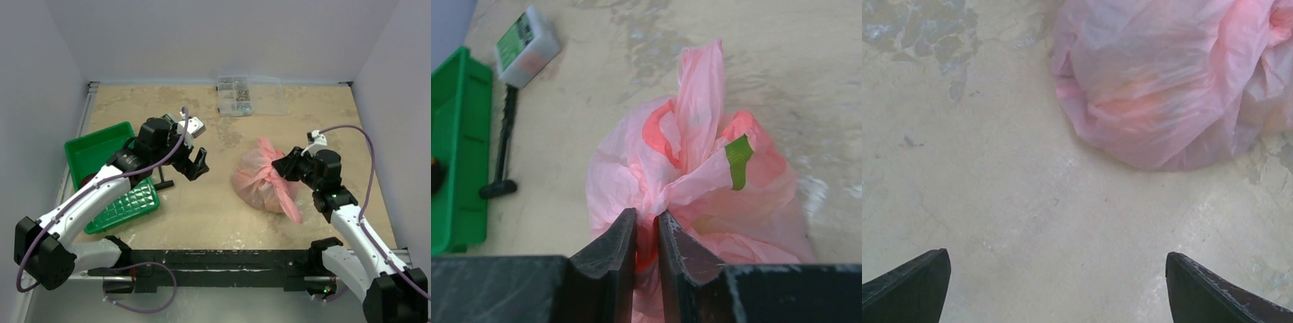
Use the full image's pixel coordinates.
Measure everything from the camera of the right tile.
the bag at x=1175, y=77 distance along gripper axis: 16.7 cm.
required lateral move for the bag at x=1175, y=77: Right.
